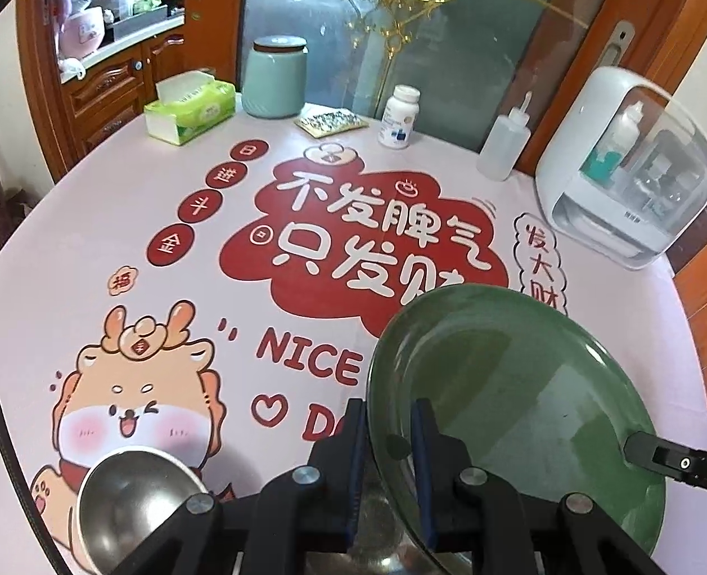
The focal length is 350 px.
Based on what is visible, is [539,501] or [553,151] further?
[553,151]

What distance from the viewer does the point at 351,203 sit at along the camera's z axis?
1.411 ft

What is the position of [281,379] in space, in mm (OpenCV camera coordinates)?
(-62, 77, 283)

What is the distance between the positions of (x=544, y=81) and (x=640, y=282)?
1.327ft

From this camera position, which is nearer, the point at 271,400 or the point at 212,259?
the point at 271,400

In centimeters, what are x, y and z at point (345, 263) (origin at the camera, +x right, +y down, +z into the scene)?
(-0.9, -2.6, 37.0)

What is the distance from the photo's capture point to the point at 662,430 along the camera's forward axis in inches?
11.66

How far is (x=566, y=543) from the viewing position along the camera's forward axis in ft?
0.155

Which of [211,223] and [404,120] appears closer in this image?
[211,223]

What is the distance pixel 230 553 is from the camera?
6.1 cm

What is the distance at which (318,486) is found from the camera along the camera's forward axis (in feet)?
0.234

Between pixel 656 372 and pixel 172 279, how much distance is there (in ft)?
2.122

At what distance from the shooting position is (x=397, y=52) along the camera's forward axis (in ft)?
1.688

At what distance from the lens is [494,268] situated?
0.407 metres

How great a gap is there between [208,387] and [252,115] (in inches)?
18.70

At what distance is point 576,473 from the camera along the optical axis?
13.3 centimetres

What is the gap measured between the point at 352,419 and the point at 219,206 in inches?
14.24
